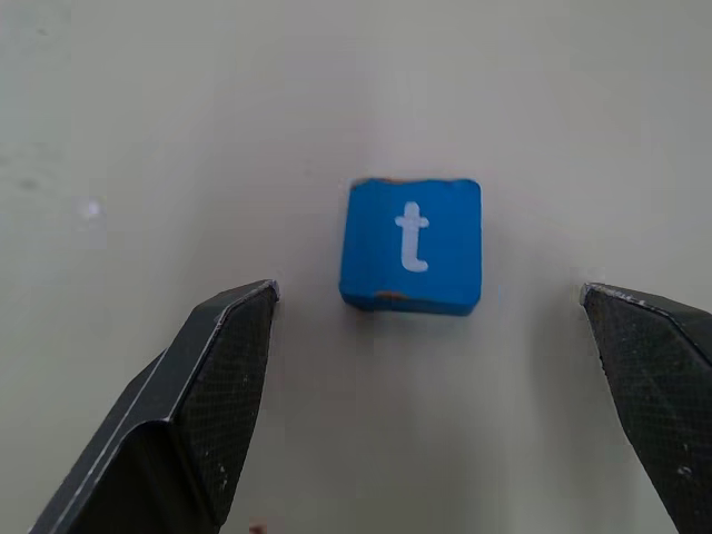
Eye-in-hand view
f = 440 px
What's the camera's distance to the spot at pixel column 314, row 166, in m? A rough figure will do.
0.12 m.
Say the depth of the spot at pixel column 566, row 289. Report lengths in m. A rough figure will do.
0.11 m.
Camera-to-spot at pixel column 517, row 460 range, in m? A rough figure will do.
0.09 m.
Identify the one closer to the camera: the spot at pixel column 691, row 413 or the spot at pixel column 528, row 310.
The spot at pixel column 691, row 413.
